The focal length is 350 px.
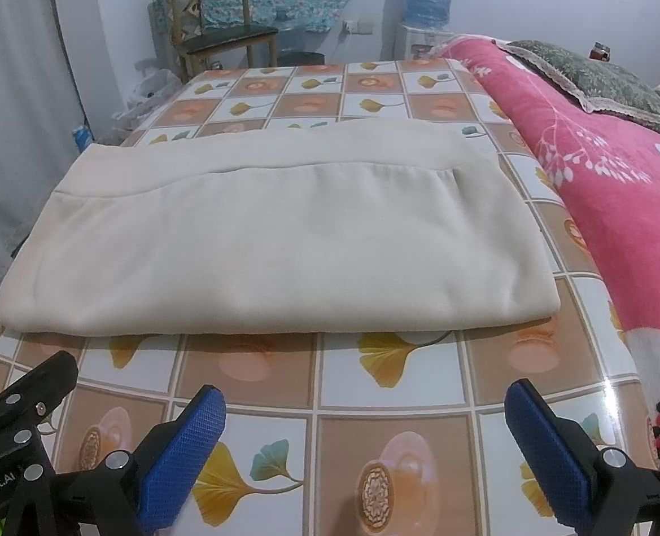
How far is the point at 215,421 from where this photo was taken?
3.90 inches

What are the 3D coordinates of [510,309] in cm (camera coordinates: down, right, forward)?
(2.7, 12.4, 21.6)

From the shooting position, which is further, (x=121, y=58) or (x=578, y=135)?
(x=121, y=58)

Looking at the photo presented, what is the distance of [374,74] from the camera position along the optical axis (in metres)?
0.57

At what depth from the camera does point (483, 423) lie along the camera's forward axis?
18.6 centimetres

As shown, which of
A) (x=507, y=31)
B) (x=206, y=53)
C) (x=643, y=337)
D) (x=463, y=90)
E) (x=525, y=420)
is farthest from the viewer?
(x=507, y=31)

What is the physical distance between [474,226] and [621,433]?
0.660 ft

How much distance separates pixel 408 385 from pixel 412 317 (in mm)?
45

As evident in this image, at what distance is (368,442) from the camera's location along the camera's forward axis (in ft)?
0.62

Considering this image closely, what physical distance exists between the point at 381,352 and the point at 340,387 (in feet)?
0.12

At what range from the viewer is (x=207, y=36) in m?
1.32

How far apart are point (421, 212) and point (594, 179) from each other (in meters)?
0.24

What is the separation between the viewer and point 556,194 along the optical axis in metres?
0.31

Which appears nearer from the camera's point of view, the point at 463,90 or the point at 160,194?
the point at 160,194

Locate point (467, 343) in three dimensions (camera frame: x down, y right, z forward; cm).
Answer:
(5.2, 9.5, 22.4)

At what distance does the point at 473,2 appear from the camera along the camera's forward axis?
4.667 ft

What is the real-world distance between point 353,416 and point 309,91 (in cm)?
50.6

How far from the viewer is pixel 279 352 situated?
23.1cm

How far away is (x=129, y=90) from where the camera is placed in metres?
1.48

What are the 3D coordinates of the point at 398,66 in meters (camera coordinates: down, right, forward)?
(-0.390, 0.122, 0.582)

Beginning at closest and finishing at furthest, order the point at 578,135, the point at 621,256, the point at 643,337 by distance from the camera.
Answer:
1. the point at 643,337
2. the point at 621,256
3. the point at 578,135

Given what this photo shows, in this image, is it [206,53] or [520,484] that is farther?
[206,53]

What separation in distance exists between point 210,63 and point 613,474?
7.394 ft
